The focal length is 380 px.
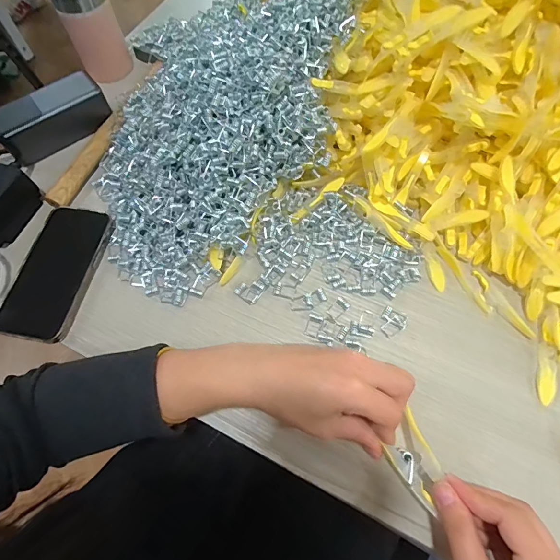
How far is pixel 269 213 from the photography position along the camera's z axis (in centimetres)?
40.5

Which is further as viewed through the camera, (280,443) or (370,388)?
(280,443)

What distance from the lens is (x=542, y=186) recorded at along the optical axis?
367mm

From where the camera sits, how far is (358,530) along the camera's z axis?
0.364 m

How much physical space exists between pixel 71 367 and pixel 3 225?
0.631 ft

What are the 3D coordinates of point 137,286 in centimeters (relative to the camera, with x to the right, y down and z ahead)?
(-14.5, 0.6, 38.0)

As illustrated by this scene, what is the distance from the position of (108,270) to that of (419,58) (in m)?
0.395

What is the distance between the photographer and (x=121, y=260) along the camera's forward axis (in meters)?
0.392

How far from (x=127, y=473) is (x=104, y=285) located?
0.590ft

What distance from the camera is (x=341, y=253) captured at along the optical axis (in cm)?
39.5

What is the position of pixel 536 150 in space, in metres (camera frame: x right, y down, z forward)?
(0.248, -0.126, 0.365)

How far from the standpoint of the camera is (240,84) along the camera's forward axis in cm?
38.0

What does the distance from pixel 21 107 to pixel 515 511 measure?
595 mm

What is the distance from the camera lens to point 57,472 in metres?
0.300

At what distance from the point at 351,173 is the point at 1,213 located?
1.222 ft

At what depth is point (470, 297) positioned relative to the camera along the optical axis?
1.232ft

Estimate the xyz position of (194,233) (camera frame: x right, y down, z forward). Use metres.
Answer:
(-0.087, -0.047, 0.378)

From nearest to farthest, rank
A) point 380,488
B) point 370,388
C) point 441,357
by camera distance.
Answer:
point 370,388 → point 380,488 → point 441,357

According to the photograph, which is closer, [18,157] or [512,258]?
[512,258]

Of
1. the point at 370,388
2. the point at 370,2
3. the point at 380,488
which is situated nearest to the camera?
the point at 370,388

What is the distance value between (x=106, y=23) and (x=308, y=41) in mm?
283

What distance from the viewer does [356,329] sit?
36.0cm

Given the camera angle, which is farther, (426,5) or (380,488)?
(426,5)
